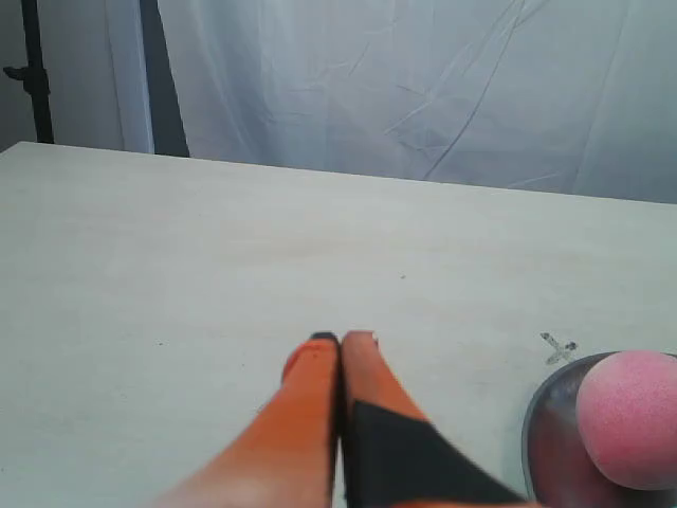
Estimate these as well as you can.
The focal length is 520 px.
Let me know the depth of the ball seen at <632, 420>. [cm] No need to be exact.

From the viewpoint of this photo, the ball seen at <632, 420> is 29 cm away.

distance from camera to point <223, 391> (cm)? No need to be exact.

Measured from the camera, point <223, 391> is 36 cm away.

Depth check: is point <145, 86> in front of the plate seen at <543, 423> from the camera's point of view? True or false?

False

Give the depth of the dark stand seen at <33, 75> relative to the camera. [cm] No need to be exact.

The dark stand seen at <33, 75> sits 80 cm from the camera.

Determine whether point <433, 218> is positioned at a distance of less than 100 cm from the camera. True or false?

True

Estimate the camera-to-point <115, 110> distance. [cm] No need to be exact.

From where the picture was taken, point <115, 110> is about 101 cm away.

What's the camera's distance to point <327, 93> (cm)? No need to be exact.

The camera sees point <327, 93> at a depth of 81 cm.

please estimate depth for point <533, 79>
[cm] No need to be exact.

Measured from the camera, point <533, 79> is 77 cm away.

